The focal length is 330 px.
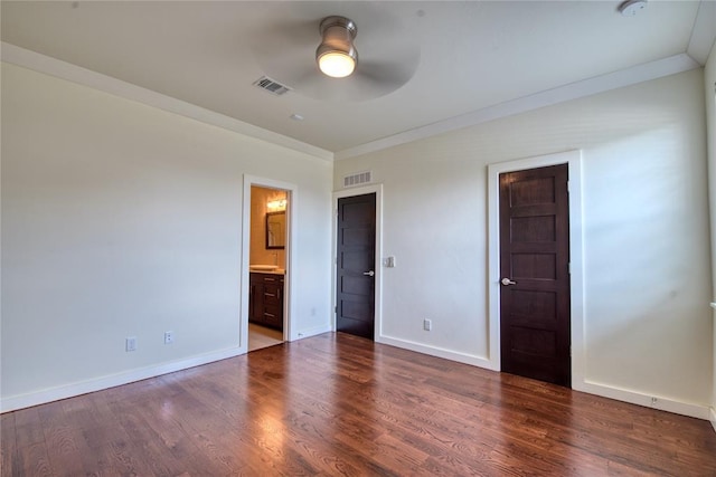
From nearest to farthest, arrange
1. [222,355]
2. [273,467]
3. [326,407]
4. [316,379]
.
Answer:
1. [273,467]
2. [326,407]
3. [316,379]
4. [222,355]

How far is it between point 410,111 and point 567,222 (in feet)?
6.22

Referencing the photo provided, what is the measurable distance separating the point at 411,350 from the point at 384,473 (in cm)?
228

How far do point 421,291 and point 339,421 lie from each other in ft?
6.53

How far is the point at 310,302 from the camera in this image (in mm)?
4730

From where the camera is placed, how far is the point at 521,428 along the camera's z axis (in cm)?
229

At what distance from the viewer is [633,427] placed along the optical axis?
7.56 feet

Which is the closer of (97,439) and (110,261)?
(97,439)

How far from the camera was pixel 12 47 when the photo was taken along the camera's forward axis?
2432 mm

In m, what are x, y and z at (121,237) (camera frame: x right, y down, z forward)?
(-2.14, -0.01, 2.98)

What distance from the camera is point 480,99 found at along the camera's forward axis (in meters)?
3.25

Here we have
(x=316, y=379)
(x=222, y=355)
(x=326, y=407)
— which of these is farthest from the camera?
(x=222, y=355)

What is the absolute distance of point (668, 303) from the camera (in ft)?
8.30

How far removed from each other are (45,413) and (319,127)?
142 inches

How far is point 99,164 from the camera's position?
2.88 m

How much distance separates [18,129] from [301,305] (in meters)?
3.28

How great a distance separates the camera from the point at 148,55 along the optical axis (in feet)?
8.30

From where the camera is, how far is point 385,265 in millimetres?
4363

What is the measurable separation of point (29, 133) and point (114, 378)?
6.96ft

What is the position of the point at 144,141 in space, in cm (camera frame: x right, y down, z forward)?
(-204, -93, 315)

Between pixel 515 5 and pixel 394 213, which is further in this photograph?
pixel 394 213

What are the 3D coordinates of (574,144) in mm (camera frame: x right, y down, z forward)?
(1960, -851, 2980)

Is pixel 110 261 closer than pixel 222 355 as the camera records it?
Yes
